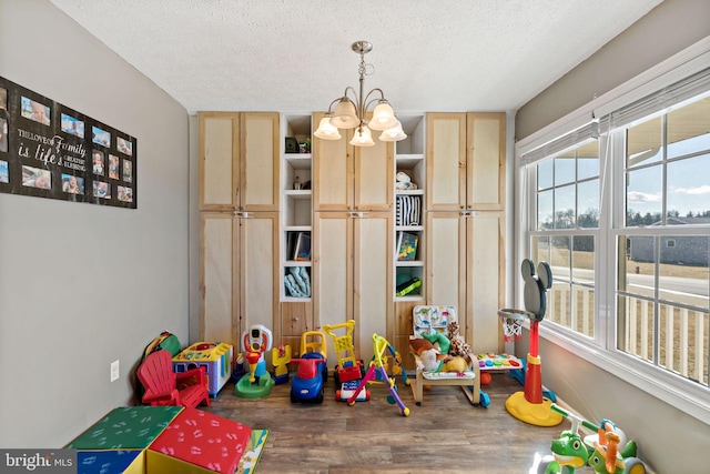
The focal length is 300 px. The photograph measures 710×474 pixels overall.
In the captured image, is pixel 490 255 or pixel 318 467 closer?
pixel 318 467

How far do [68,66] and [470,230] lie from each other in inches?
118

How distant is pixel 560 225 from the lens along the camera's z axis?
234 centimetres

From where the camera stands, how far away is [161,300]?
240 cm

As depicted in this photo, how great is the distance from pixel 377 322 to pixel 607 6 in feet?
8.37

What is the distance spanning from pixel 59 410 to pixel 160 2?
7.01ft

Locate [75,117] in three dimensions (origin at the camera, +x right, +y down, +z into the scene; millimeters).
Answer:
(-1528, -656, 1646)

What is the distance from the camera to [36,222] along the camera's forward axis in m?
1.44

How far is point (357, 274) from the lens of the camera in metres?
2.76

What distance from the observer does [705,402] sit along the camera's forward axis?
1.34 metres

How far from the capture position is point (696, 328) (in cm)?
151

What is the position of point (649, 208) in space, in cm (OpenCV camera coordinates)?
(163, -16, 167)

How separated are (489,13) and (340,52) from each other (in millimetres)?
861

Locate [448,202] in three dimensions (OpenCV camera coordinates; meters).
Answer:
(0.87, -0.32, 2.77)

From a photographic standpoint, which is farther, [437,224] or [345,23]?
[437,224]

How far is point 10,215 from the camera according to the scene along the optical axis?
1334 mm

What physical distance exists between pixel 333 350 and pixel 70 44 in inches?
108

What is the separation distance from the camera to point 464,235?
9.12 ft

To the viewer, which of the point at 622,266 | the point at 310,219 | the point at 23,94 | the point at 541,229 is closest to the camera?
the point at 23,94

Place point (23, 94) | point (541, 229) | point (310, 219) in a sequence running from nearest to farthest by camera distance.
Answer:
point (23, 94) < point (541, 229) < point (310, 219)

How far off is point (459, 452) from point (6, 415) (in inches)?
88.5

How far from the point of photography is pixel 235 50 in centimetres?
188

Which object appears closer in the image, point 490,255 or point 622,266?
point 622,266
